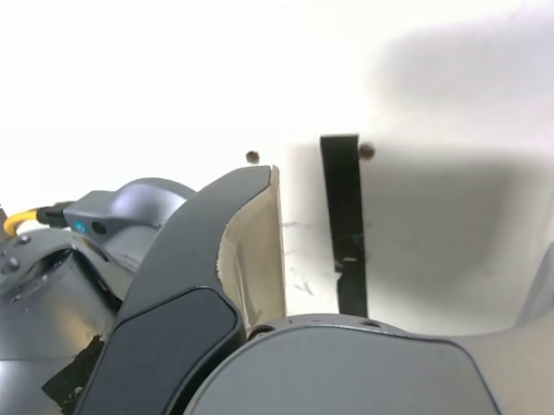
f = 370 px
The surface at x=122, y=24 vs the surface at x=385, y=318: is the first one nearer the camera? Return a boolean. True
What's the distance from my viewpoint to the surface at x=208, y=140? 21.7 centimeters.
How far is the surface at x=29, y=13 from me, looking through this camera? 20.6 centimeters.
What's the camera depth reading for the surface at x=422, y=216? 20.3 centimeters.
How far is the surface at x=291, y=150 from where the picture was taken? 20.5 centimeters.
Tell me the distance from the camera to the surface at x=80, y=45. 20.8 centimeters.
